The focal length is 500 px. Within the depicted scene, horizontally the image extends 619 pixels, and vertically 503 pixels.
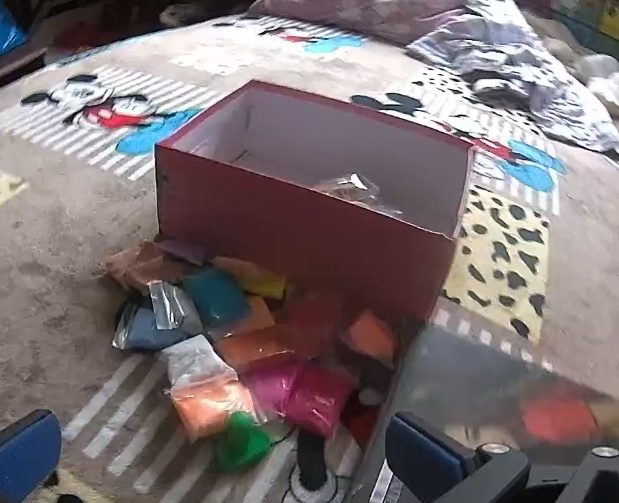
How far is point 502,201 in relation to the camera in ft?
2.170

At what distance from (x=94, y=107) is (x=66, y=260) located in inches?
14.61

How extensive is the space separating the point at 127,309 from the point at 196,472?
0.514ft

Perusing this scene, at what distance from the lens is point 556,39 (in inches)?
55.04

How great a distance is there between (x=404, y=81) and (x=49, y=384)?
88.0 cm

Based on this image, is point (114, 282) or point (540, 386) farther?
point (114, 282)

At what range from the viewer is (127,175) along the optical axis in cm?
57.5

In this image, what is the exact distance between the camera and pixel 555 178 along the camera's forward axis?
2.496ft

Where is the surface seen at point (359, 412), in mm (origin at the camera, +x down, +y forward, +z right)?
(122, 373, 41)

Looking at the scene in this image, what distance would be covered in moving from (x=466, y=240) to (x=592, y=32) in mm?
1411

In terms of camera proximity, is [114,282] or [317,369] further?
[114,282]

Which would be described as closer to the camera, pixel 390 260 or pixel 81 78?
pixel 390 260

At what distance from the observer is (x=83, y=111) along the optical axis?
0.700 meters

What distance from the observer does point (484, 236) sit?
58.7 cm

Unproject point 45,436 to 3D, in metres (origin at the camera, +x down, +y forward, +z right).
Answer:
(0.044, 0.103, -0.062)

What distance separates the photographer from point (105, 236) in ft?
1.583

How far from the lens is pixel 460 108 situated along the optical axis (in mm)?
913

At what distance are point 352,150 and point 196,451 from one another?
388mm

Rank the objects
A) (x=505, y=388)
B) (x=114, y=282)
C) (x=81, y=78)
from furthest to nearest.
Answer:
(x=81, y=78)
(x=114, y=282)
(x=505, y=388)

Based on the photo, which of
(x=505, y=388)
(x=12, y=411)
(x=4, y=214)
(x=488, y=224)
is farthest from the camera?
(x=488, y=224)

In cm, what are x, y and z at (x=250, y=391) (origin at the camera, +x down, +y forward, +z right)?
(10.1, 35.3, -4.1)

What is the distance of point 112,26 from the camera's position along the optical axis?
1.939 metres

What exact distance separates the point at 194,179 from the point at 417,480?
379 mm
